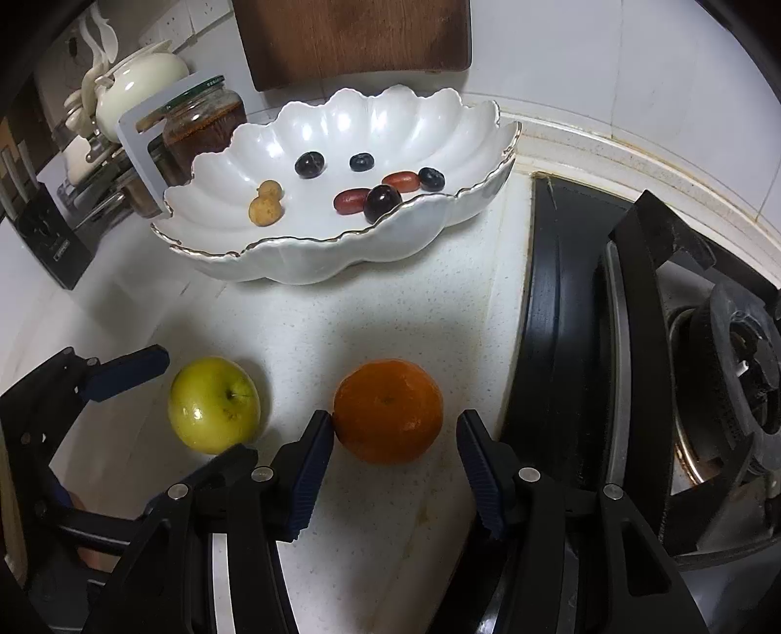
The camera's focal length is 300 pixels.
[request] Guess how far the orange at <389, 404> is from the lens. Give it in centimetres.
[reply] 10.7 cm
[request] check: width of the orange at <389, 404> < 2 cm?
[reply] nope
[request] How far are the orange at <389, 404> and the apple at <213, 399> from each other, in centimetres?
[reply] 7.6 cm
